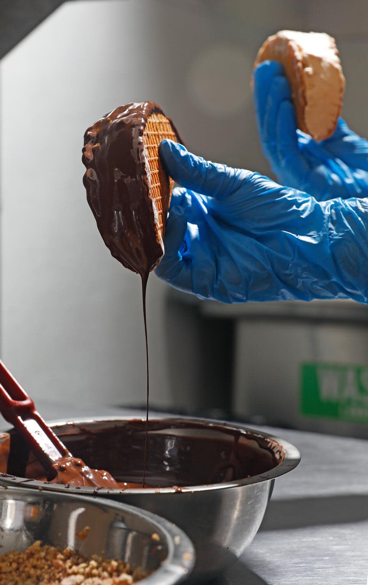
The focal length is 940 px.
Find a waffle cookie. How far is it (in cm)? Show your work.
Location: (130, 182)
Edge pixels: (126, 105), (134, 271)
Size in pixels = √((134 - 126)² + (271 - 105)²) = 166 px
Real size ≈ 12.5 cm
Distance = focal length × real size / size in pixels = 940 × 12.5 / 166 = 70.8 cm
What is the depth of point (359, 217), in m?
0.85
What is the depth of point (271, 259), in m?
0.86
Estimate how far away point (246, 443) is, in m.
0.76
